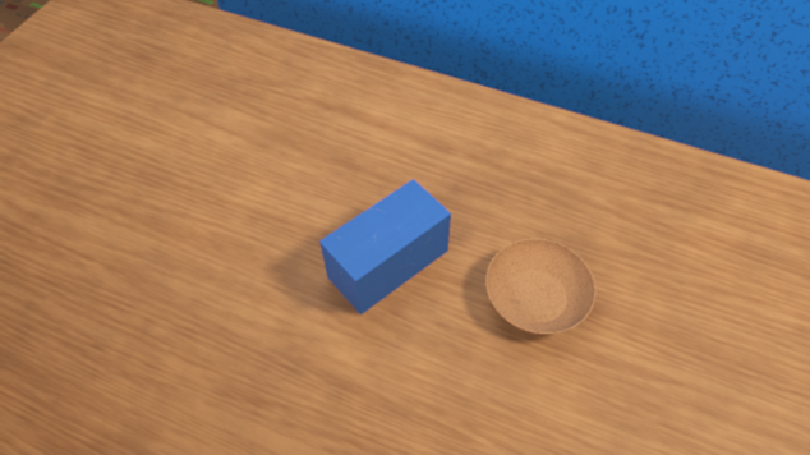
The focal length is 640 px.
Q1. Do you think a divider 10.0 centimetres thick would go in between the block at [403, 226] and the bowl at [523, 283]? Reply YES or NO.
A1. NO

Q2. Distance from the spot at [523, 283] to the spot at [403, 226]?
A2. 13.4 centimetres

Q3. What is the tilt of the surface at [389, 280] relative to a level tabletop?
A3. 90 degrees

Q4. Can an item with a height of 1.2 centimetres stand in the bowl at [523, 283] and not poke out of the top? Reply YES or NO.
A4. YES

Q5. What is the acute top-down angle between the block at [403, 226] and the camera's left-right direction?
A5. 40 degrees

